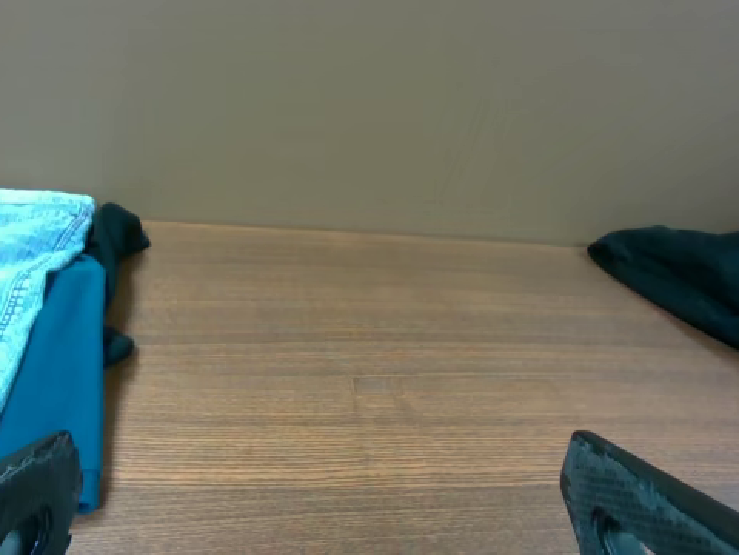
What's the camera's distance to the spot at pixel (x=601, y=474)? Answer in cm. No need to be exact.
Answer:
9
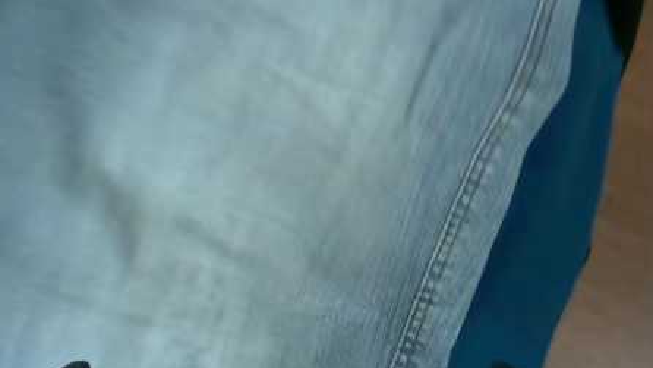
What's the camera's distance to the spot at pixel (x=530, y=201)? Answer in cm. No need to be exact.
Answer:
21
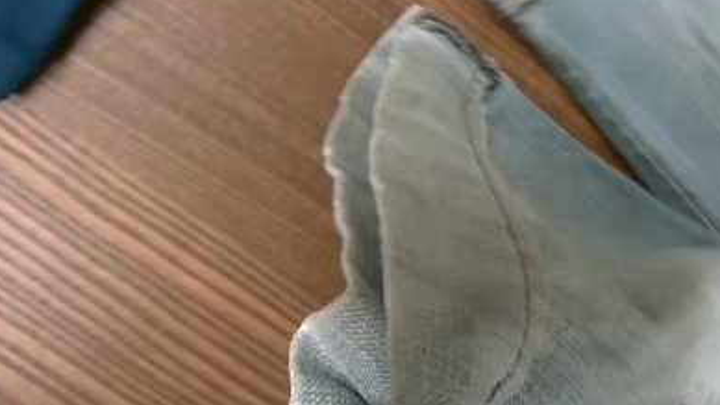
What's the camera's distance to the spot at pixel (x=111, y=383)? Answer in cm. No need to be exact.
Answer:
27
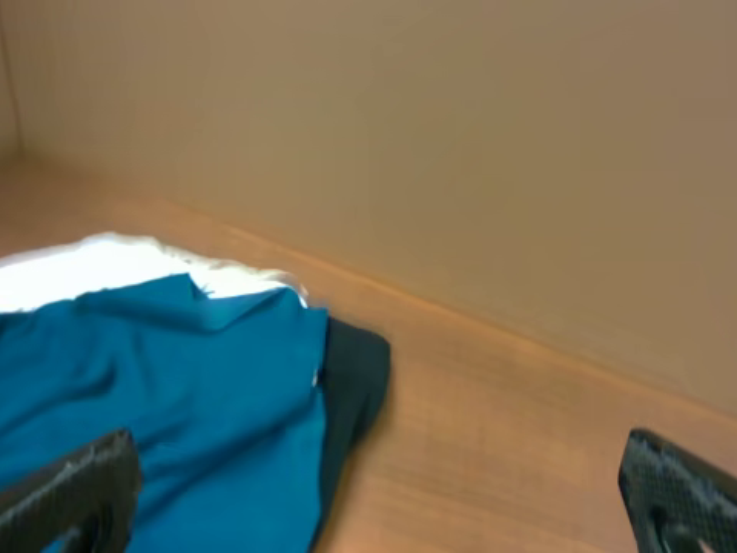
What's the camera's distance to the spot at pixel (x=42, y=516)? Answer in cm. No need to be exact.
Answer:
7
